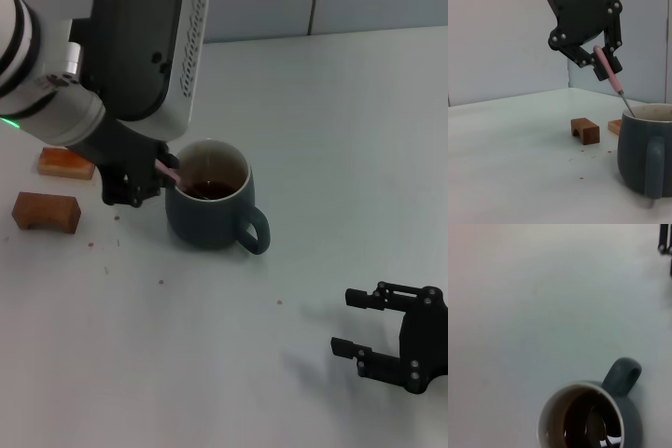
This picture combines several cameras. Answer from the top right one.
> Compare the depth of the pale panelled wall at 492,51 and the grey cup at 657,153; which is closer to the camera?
grey cup
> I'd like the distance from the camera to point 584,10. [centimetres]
32.1
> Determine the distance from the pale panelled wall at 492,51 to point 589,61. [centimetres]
58.6
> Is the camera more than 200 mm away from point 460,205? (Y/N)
Y.
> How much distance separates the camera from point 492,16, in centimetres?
83.3
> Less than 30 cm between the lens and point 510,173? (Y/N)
N.
